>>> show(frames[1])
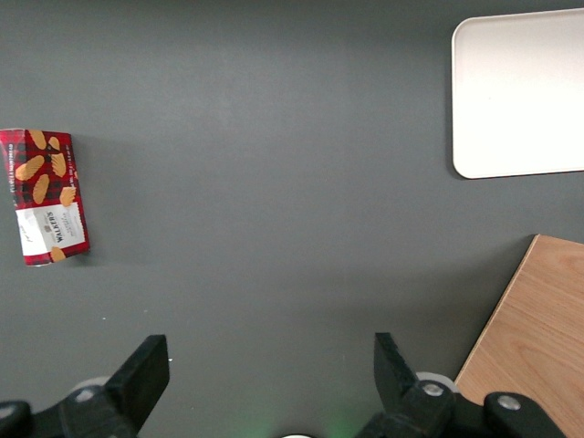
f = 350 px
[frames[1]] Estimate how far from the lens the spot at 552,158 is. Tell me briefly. 61.9 cm, roughly.
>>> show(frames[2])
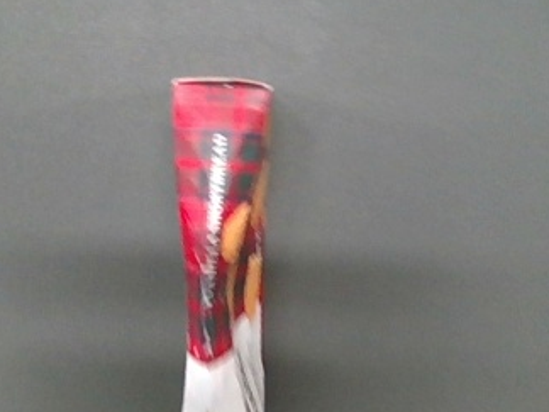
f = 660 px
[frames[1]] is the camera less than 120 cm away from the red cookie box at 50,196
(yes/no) Yes
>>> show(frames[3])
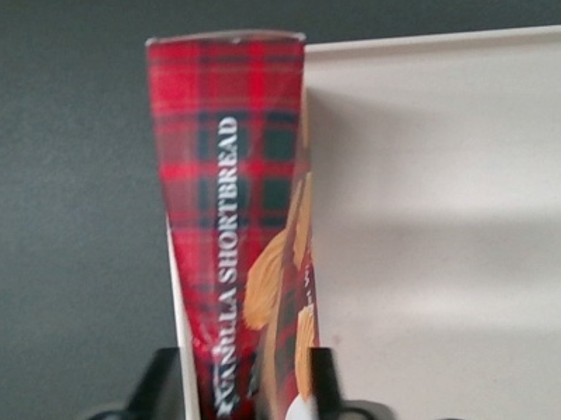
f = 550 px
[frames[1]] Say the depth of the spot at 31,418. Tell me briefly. 10.0 cm from the camera.
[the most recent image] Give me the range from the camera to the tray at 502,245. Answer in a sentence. It's roughly 24.2 cm from the lens.
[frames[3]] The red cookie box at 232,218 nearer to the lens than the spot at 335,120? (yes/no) Yes
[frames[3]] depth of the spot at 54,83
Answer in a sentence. The camera is 23.9 cm from the spot at 54,83.
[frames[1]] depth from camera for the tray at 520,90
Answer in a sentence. The depth is 60.3 cm.
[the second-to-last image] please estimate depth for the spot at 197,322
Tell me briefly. Looks like 29.3 cm.
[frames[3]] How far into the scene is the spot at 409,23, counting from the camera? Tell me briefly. Looks like 23.8 cm.
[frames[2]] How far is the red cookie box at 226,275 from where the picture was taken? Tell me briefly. Close to 28.9 cm.
